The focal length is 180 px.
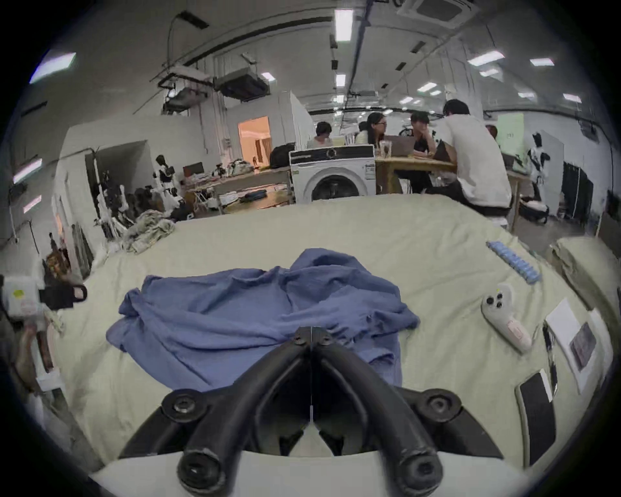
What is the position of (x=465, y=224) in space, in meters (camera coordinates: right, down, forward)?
(0.545, -0.085, 0.490)

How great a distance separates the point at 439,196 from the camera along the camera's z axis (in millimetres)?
820

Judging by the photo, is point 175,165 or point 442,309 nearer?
point 442,309

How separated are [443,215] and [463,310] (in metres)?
0.489

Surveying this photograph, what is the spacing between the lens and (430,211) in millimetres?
621

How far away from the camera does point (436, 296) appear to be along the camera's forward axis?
0.268m

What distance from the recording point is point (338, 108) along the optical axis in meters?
6.223

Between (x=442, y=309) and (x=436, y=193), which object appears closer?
(x=442, y=309)

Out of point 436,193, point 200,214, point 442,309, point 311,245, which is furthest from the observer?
point 200,214

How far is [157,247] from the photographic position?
0.676 m

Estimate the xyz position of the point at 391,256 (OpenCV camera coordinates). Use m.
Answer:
(0.187, 0.017, 0.397)

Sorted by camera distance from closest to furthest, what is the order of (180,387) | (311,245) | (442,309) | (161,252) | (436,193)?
1. (180,387)
2. (442,309)
3. (311,245)
4. (161,252)
5. (436,193)

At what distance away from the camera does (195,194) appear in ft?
12.980

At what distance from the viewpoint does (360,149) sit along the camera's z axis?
1090mm

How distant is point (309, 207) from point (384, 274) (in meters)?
0.564

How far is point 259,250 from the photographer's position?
1.672ft

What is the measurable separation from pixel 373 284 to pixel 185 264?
537 mm

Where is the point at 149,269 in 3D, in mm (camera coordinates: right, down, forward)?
(-573, 75, 488)

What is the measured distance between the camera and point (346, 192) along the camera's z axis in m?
1.273

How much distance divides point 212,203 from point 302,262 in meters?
4.022

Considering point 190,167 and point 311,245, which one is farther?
point 190,167

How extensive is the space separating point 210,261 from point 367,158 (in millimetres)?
1122

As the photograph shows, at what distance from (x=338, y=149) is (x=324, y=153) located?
3.81 inches
